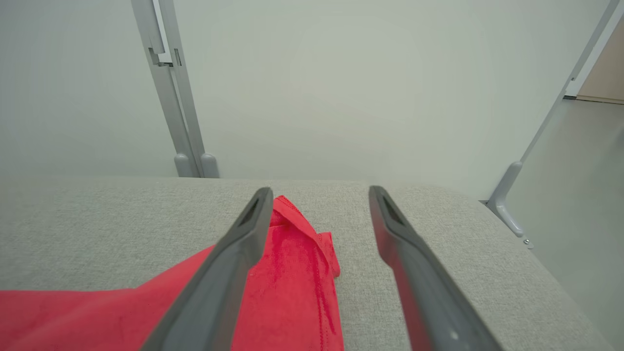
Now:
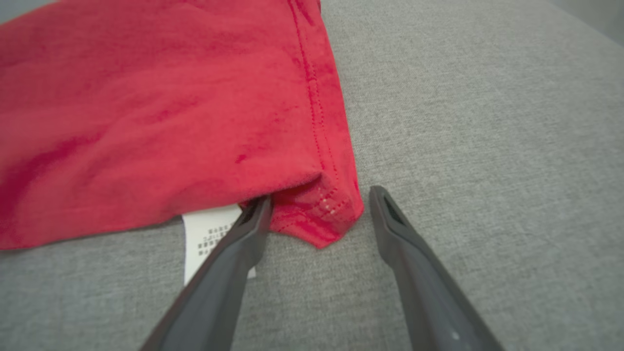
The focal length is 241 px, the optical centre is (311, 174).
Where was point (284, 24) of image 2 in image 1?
[310, 321]
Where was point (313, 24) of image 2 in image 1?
[332, 326]
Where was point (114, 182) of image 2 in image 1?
out of view
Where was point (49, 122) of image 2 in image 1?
out of view
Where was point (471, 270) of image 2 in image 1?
out of view
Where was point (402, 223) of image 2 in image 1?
on the gripper
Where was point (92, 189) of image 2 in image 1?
out of view
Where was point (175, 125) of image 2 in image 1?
out of view
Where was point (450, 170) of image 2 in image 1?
out of view
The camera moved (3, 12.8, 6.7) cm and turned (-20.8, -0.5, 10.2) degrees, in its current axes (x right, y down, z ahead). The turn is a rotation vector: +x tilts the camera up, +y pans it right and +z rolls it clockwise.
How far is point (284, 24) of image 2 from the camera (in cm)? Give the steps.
In image 1: (310, 321)
Lens distortion: small
With the camera's turn undone = (310, 321) rotated by (20.8, 0.5, -10.2) degrees = (328, 217)
Disparity in y = 217 - 24 = 193 px
Pixels from centre = 217 - 174 = 43 px
Depth = (focal length · move down - pixels from centre · move ahead) / disparity = (241 · 12.8 - 43 · 6.7) / 193 = (3084.8 - 288.1) / 193 = 2796.7 / 193 = 14.5 cm
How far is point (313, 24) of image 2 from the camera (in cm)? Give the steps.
In image 1: (332, 326)
Lens distortion: small
With the camera's turn undone = (332, 326) rotated by (20.8, 0.5, -10.2) degrees = (347, 218)
Disparity in y = 218 - 24 = 194 px
Pixels from centre = 218 - 174 = 44 px
Depth = (focal length · move down - pixels from centre · move ahead) / disparity = (241 · 12.8 - 44 · 6.7) / 194 = (3084.8 - 294.8) / 194 = 2790 / 194 = 14.4 cm
